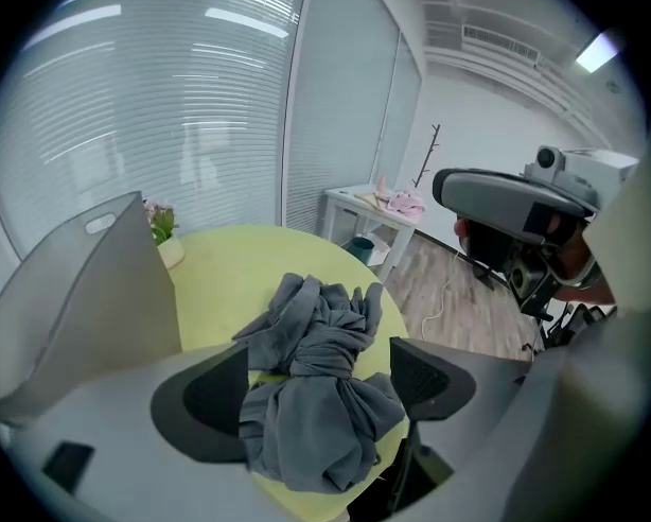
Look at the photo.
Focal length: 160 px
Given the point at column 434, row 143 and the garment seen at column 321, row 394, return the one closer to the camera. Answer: The garment seen at column 321, row 394 is nearer the lens.
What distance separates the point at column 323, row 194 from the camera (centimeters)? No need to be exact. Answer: The point at column 323, row 194 sits about 104 cm away.
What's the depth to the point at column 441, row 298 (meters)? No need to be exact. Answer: Maybe 1.38 m.
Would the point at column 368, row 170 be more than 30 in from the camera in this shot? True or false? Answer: true
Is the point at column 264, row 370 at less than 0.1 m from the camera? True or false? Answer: false
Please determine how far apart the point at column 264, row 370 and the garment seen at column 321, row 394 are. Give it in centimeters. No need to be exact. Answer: ~12 cm
